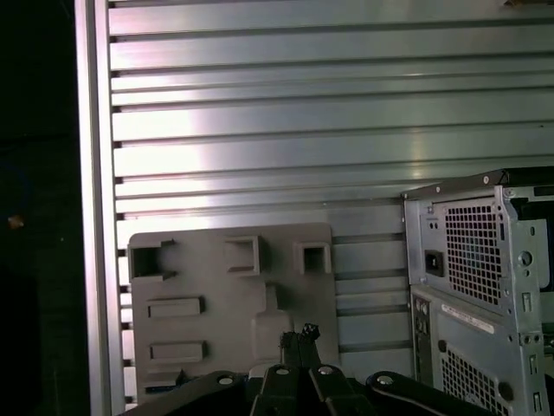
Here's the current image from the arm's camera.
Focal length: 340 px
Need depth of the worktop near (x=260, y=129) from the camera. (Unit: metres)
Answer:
0.379 metres.
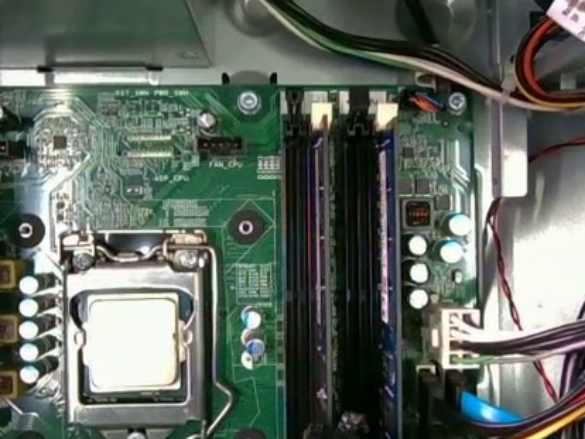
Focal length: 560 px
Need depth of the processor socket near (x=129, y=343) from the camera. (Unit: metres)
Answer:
0.186 metres.
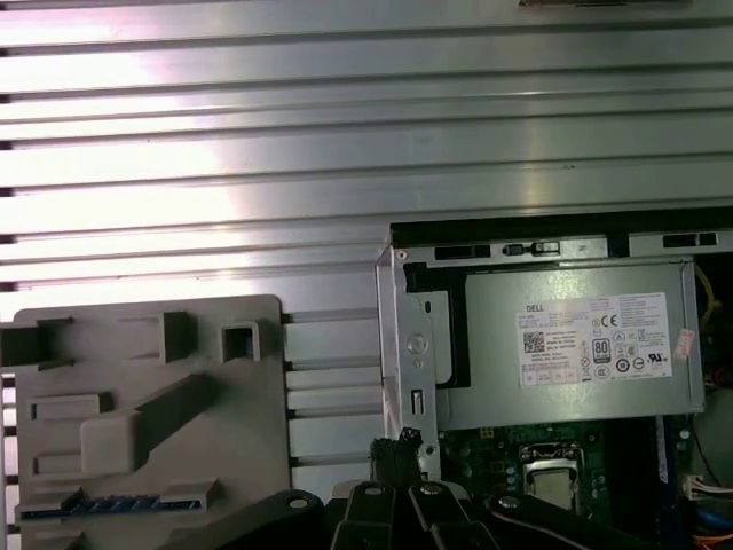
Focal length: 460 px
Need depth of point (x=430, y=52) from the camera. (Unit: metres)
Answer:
0.386 metres.
